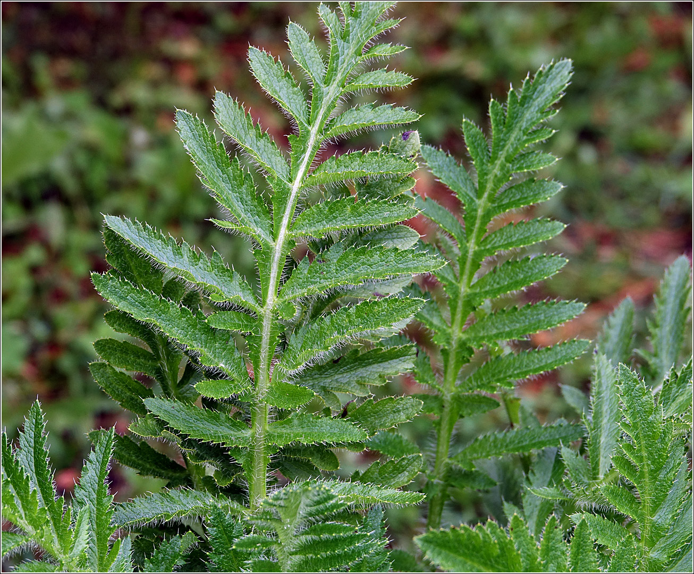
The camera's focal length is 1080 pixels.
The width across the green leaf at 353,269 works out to 1.7 cm.
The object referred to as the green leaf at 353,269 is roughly 7.3 cm long.
